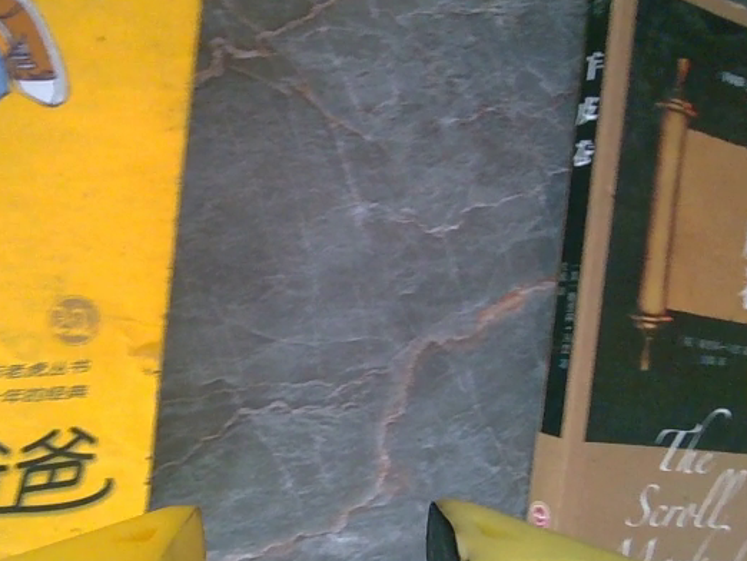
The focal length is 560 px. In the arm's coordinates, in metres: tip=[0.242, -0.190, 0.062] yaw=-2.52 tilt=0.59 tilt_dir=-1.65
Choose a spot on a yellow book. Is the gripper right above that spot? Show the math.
Yellow book: pixel (25, 103)
Going straight down, the gripper lands at: (235, 459)
Error right in the image ≈ -0.045 m
Error up in the image ≈ 0.079 m
Image right, in the arm's axes = (cos(yaw), sin(yaw)) = (cos(-2.52), sin(-2.52)) = (-0.813, -0.582)
Image up, in the arm's axes = (-sin(yaw), cos(yaw)) = (0.582, -0.813)
Move = error right × image right + error up × image up = -0.045 × (-0.813, -0.582) + 0.079 × (0.582, -0.813) = (0.083, -0.038) m
Target = tip + move = (0.242, -0.190) + (0.083, -0.038) = (0.325, -0.228) m
Distance to move = √(0.083² + (-0.038)²) = 0.091 m
Lined up (within 0.02 m)? 0.091 ≥ 0.02, so no
